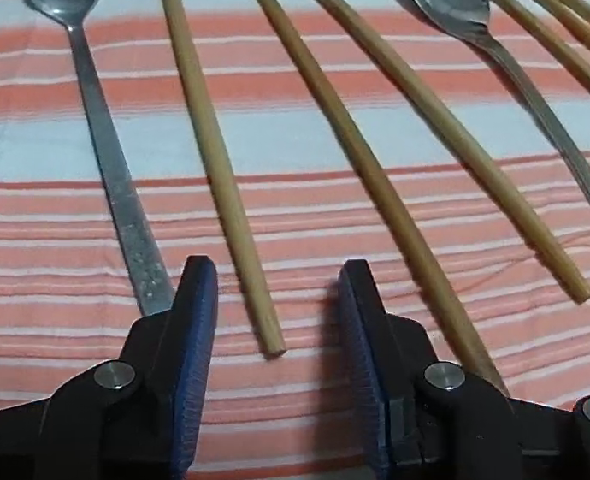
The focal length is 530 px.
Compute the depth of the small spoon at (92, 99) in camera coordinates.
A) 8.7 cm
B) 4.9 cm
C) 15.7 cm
C
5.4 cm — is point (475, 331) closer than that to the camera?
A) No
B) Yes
A
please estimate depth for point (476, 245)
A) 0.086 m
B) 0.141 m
B
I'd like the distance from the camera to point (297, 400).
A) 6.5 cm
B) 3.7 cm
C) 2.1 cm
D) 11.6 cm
D
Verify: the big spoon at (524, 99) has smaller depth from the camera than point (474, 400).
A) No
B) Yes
A
